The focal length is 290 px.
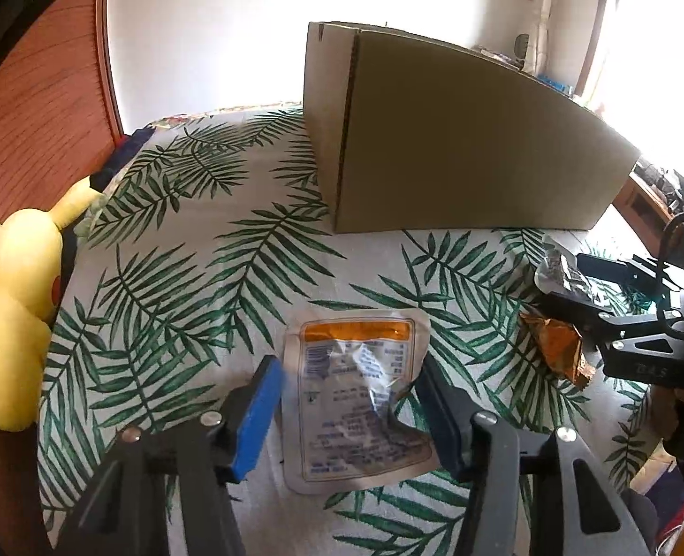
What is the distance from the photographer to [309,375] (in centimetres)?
11.8

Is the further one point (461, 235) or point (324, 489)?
point (461, 235)

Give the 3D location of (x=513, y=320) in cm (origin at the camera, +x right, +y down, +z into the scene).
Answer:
(10.5, 2.5, 15.2)

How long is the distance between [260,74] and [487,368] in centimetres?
200.7

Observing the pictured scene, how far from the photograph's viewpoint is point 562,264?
156mm

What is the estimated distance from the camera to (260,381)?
0.304 feet

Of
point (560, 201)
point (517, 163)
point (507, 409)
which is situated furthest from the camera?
point (560, 201)

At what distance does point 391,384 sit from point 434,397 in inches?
1.14

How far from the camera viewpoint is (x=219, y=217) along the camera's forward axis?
18.3cm

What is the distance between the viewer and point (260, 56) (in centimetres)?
136.8

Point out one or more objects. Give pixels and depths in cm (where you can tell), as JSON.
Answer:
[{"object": "orange foil wrapper", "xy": [558, 347], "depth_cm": 12.4}, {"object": "orange band", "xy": [357, 331]}, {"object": "yellow plush toy", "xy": [16, 315]}, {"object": "tall cardboard box", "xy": [447, 141], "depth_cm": 13.4}]

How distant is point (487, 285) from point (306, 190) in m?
0.144

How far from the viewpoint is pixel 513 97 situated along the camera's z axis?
11.1 centimetres

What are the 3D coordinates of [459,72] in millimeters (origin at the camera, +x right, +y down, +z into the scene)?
(53, -96, 101)

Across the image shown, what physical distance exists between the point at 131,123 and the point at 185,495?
7.508 ft

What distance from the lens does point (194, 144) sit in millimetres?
256

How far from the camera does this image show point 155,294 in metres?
0.139

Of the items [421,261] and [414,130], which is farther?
[421,261]
